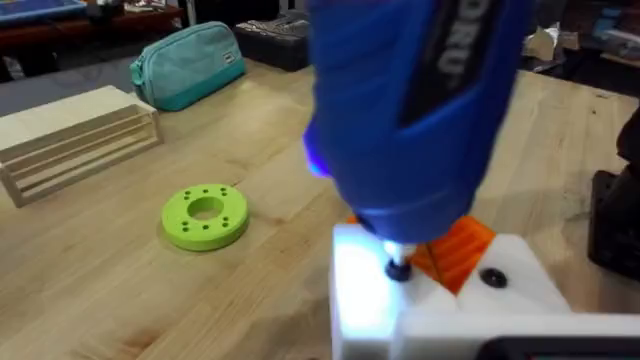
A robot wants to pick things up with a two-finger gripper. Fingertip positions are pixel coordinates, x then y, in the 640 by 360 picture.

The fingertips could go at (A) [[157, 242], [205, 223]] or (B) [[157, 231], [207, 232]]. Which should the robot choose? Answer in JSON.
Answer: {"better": "A", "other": "finger_hits_object"}

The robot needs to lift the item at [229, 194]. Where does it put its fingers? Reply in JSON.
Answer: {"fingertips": [[191, 264], [206, 217]]}

